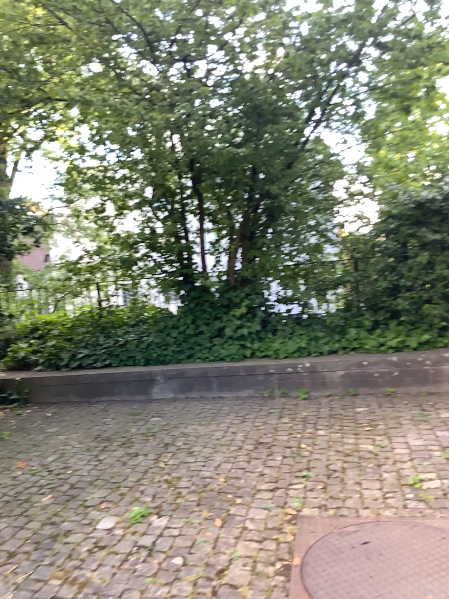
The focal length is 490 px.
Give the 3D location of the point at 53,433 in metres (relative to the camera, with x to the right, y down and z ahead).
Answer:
(-1.44, 1.19, 4.19)

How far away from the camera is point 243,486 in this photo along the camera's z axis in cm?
298

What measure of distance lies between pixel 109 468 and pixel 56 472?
0.36 meters

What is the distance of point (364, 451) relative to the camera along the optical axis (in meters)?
3.34

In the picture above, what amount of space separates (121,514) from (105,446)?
1.13 metres

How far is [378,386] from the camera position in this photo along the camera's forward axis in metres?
4.55

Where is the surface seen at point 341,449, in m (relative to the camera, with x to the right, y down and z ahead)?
(0.82, 1.08, 3.42)

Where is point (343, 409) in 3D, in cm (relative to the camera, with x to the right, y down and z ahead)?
(103, 100, 425)

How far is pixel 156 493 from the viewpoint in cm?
295

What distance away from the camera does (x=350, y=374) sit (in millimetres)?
4734

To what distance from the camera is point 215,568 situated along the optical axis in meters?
2.18

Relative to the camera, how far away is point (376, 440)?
3.51 meters

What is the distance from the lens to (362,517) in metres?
2.53

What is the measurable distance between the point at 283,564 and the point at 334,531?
1.21 feet

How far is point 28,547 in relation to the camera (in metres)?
2.42

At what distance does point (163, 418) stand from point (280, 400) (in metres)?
1.13
